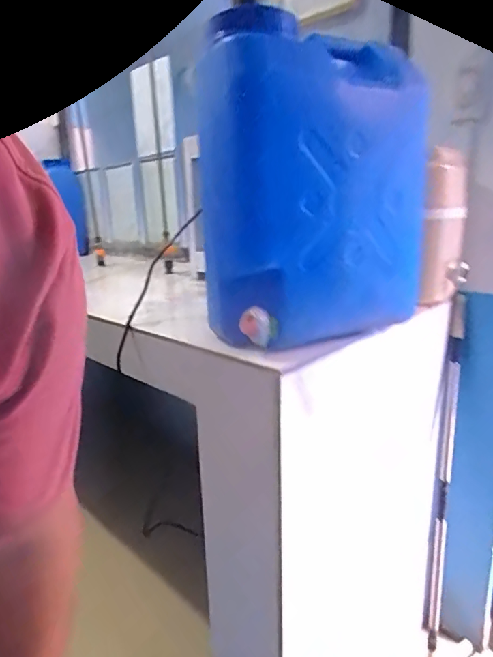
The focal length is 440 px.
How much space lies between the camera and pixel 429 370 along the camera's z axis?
956mm

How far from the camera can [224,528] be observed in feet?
2.30

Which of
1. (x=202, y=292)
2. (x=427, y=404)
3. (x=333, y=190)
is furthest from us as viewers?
(x=202, y=292)

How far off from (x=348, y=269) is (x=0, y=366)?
462 mm

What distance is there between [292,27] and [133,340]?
0.52 m

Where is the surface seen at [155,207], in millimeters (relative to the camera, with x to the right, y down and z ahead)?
(-337, -451, 1639)

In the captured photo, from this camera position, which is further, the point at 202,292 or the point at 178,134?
the point at 178,134

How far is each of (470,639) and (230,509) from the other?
34.30 inches

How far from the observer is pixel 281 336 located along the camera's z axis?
23.21 inches

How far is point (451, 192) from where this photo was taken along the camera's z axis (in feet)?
2.75

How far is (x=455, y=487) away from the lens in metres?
1.16

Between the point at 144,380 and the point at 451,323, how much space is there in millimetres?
659

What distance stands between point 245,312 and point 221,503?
31.1 centimetres

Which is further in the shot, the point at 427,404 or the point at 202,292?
the point at 202,292

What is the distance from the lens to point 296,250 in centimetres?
56.9

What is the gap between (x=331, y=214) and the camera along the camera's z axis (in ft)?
1.88

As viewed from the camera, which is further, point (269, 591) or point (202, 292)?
point (202, 292)

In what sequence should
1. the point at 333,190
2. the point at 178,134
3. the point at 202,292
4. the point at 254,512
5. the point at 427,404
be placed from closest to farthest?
the point at 333,190 < the point at 254,512 < the point at 427,404 < the point at 202,292 < the point at 178,134

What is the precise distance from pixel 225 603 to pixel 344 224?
0.64 m

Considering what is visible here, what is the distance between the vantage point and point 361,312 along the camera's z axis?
0.64 metres

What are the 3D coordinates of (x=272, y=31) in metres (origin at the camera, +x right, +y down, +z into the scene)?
(0.031, -0.357, 0.529)

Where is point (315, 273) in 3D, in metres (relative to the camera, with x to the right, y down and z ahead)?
(0.091, -0.072, 0.584)

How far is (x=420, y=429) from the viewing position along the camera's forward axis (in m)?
1.01
